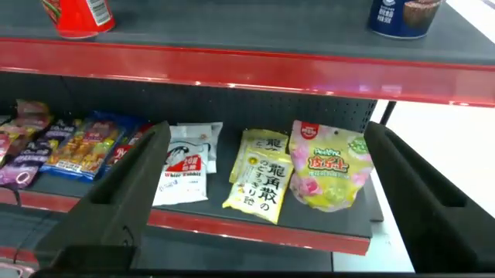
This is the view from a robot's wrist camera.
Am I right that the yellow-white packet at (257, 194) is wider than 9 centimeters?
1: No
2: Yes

2

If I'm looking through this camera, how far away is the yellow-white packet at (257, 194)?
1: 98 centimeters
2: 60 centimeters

2

